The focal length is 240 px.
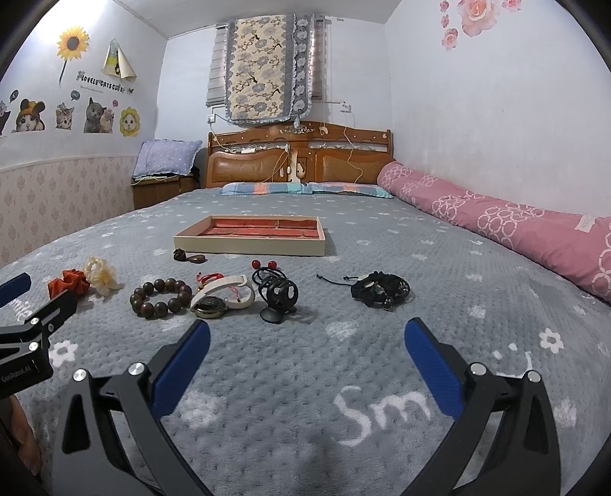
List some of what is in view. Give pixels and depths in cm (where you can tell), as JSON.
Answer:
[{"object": "black woven bracelet", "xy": [379, 290]}, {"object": "dark pendant", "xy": [189, 256], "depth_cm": 44.9}, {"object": "brown bead bracelet", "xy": [160, 298]}, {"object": "white watch", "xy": [230, 302], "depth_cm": 28.8}, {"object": "rolled pink quilt", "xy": [515, 228]}]

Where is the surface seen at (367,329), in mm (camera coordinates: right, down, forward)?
(67, 87, 242)

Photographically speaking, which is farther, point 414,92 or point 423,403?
point 414,92

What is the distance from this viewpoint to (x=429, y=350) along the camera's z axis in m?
0.083

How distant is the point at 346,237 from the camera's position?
60.2 cm

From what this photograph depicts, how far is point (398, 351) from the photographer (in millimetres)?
203

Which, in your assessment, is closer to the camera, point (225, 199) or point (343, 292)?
point (343, 292)

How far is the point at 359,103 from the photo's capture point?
1954mm

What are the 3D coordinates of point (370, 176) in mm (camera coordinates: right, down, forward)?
(571, -660, 1967)

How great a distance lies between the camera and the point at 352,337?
9.13 inches

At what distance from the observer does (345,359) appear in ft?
0.652

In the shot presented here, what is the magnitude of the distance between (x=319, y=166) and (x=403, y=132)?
84.1cm

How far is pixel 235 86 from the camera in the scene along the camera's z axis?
70.51 inches

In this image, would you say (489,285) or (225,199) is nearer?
(489,285)

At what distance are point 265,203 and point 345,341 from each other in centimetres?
106.3

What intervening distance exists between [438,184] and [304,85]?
149.7 centimetres

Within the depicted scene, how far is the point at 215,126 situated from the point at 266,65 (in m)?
0.809

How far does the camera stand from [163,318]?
246 millimetres
